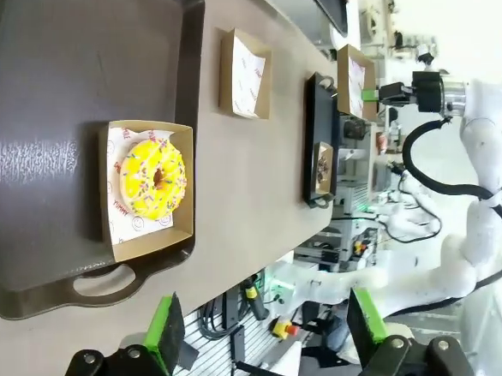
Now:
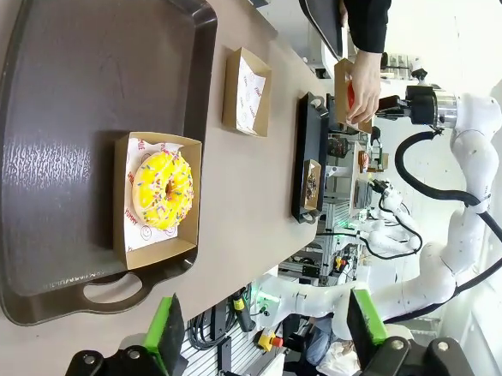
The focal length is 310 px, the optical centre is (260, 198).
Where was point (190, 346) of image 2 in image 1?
[201, 336]
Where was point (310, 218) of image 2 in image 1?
[323, 203]
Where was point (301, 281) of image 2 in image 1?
[320, 266]
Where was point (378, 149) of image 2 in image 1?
[396, 130]
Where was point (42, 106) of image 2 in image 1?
[21, 102]
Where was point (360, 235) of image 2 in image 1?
[379, 218]
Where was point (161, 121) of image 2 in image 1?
[149, 108]
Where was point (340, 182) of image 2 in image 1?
[359, 164]
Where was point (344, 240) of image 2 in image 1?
[363, 224]
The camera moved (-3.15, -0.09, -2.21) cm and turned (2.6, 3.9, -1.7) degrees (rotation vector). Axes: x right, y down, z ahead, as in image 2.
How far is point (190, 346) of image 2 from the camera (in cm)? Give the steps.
Same point in image 1: (201, 336)
Lens distortion: too large to triangulate
Depth by eye ≈ 72.6 cm
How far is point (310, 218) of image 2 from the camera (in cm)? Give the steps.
Same point in image 1: (323, 203)
Lens distortion: small
With the camera's turn undone = (323, 203) rotated by (-2.6, -3.9, 1.7) degrees = (301, 218)
Disparity in x = 301 − 310 = -9 px, too small to triangulate
Depth by eye ≈ 102.5 cm
